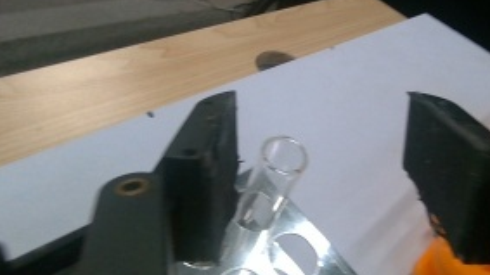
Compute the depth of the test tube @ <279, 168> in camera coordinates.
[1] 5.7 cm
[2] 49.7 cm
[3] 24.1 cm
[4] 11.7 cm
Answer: [4] 11.7 cm
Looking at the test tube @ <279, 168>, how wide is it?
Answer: 1.4 cm
